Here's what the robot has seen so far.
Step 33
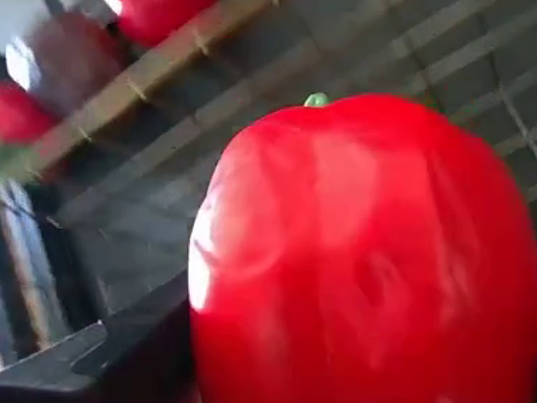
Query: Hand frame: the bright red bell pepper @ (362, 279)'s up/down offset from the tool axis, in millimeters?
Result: 21 millimeters up
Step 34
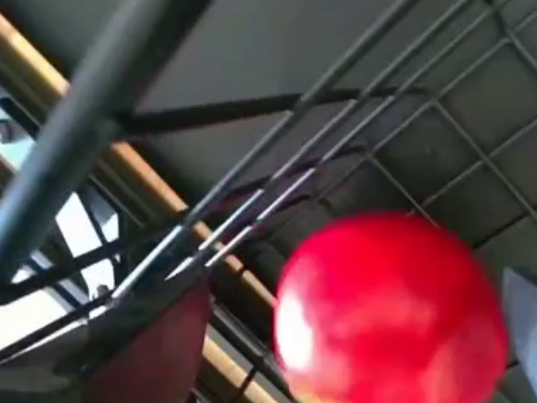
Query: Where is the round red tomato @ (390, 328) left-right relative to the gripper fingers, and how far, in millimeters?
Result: 10 millimeters to the right
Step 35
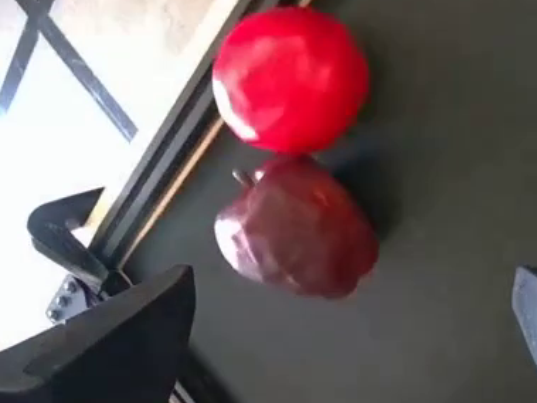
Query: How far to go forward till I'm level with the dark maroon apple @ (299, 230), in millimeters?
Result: 91 millimeters
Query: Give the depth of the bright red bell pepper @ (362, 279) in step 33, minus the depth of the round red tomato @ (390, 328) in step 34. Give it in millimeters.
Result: -53 millimeters
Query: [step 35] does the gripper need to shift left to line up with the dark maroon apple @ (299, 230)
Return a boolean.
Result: true
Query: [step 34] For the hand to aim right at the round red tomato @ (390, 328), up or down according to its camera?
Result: down
